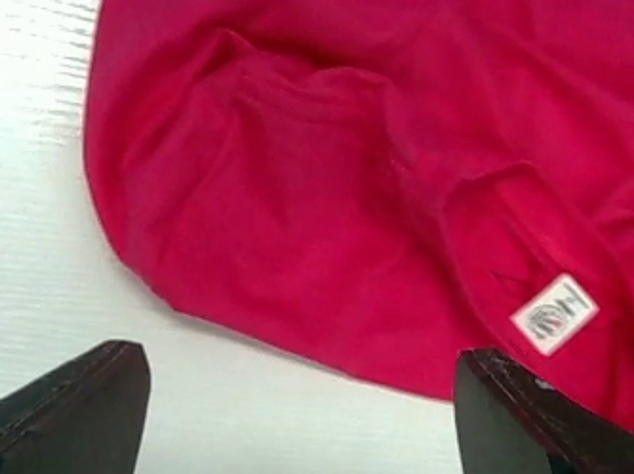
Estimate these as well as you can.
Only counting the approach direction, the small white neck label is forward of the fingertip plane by 4.8 inches.
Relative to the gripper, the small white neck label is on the right.
